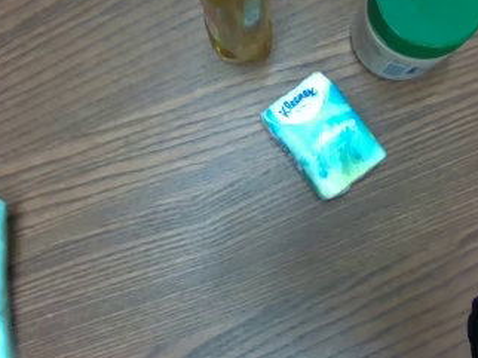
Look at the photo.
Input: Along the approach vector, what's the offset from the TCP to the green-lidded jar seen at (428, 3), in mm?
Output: About 206 mm, forward only.
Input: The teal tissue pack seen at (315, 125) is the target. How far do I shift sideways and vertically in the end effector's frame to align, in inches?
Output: The gripper should go 1.9 in right and 2.2 in down.
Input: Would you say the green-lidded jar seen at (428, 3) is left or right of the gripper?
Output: Looks like right.
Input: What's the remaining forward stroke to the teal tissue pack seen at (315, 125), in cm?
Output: About 22.4 cm, forward only.
